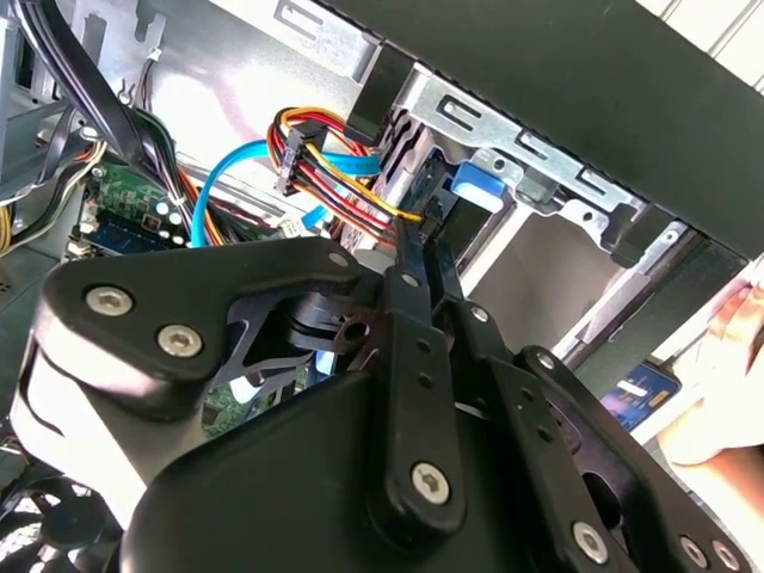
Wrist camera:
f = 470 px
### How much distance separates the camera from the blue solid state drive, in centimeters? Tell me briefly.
Roughly 40.4 centimeters from the viewpoint.

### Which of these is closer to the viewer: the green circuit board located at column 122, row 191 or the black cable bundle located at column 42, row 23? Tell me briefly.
Should be the black cable bundle.

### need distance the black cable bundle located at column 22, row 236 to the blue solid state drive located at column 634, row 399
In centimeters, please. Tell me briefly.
Estimated: 48.0 centimeters.

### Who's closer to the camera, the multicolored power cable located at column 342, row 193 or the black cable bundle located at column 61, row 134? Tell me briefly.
It looks like the multicolored power cable is nearer.

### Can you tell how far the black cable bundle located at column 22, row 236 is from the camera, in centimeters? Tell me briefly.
I'd say 30.2 centimeters.

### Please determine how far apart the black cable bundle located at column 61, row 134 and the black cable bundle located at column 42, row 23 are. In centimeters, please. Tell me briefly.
Estimated: 7.5 centimeters.

